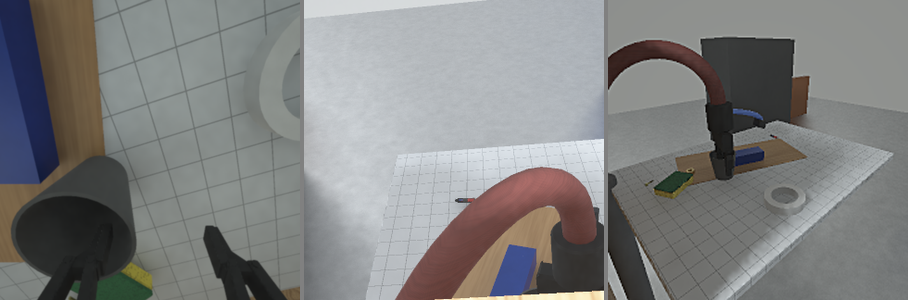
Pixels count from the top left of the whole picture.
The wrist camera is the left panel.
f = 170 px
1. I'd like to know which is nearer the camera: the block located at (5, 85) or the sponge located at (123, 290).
the block
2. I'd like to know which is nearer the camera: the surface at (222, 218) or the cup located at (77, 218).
the cup located at (77, 218)
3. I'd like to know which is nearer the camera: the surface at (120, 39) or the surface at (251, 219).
the surface at (120, 39)
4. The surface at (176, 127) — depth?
0.178 metres
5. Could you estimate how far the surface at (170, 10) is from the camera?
0.139 metres
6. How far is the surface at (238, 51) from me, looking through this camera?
0.153 metres
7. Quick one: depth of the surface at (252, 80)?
0.151 metres
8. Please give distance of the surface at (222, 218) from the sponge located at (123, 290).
0.165 metres
